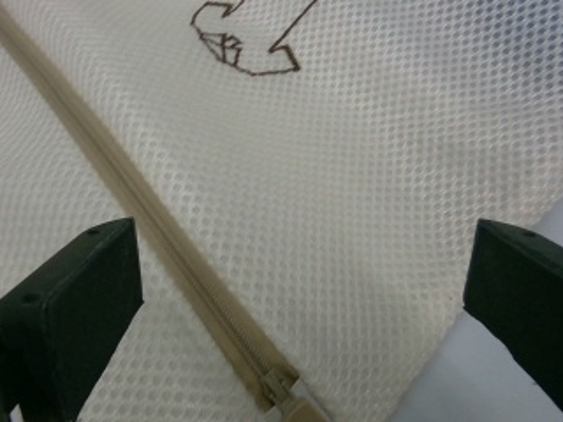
[request] Find the depth of the spot at pixel <21, 190>. (Unit: millimeters) No need to be exact. Tell me briefly.
[reply] 145 mm from the camera.
[request] Between the spot at pixel <491, 368> and the spot at pixel <153, 308>, what's the distance? (Unit: millimeters) No need to be exact. Tell me briefly.
[reply] 112 mm or so.
[request] How much farther from the viewer is the spot at pixel <153, 308> than the spot at pixel <542, 324>? (Unit: millimeters) No need to be exact. Tell me briefly.
[reply] Approximately 36 mm.
[request] What's the distance from my viewpoint to the spot at pixel <394, 285>? (Unit: millimeters) No need to be exact. Answer in a sentence.
[reply] It's about 138 mm away.
[request] For this image, is the spot at pixel <308, 217> less than 200 mm away from the camera?
[reply] Yes
[request] does the spot at pixel <227, 401> sit further than 65 mm away from the lens
[reply] Yes
